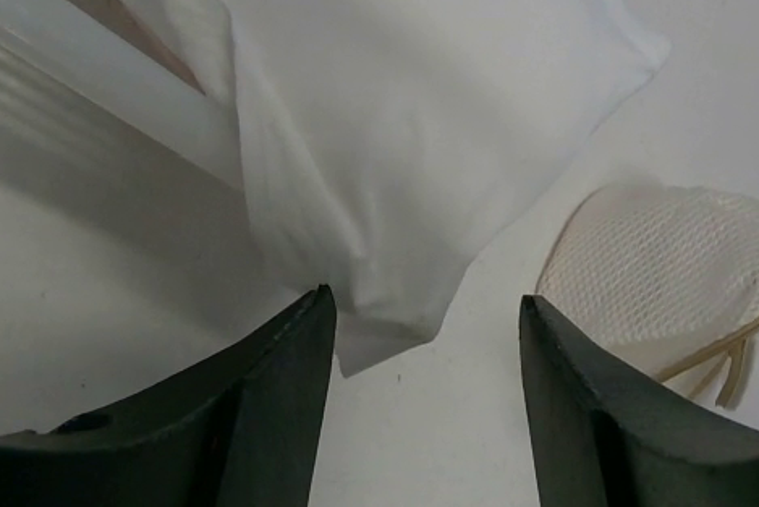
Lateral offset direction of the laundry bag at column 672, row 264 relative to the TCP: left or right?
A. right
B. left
A
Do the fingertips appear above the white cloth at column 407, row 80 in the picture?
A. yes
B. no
B
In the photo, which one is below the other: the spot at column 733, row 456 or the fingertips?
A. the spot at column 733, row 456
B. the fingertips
A
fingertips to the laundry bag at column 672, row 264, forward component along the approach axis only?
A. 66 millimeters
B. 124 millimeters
B
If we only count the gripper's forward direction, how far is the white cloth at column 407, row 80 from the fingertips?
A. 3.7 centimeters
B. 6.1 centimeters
A
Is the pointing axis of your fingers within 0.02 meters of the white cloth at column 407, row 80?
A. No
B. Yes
A
